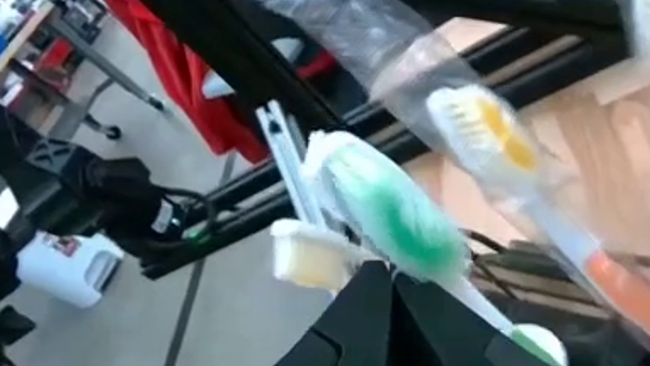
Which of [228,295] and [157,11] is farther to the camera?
[228,295]

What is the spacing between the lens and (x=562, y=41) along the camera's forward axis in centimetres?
37.0

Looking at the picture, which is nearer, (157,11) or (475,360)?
(475,360)

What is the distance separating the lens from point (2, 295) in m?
0.402

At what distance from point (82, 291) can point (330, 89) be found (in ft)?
6.677

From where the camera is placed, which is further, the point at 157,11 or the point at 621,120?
the point at 157,11

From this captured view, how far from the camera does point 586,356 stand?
0.177m

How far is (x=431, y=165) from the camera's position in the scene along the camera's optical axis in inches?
16.41

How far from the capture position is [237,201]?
568 millimetres

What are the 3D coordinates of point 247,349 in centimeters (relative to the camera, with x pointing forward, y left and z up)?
(176.1, 24.7, -53.3)

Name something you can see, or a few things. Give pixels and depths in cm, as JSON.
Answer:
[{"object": "green-and-white toothbrush", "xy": [385, 218], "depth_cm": 9.9}]

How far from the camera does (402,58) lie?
0.127 m

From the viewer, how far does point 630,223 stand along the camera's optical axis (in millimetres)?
285

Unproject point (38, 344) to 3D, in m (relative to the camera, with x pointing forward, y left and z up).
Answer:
(2.951, 1.533, -0.866)

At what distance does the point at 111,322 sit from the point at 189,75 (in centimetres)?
179.4

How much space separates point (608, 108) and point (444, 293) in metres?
0.305

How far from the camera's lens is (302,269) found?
151mm

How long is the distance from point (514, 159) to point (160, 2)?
288mm
